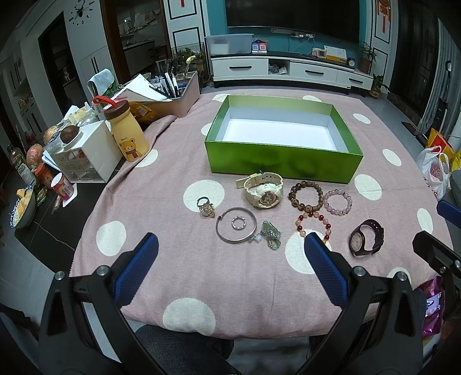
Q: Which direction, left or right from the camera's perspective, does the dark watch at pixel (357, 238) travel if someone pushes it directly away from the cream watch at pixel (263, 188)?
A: right
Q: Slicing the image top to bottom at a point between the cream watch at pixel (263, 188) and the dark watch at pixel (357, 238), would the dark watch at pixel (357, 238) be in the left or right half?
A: right
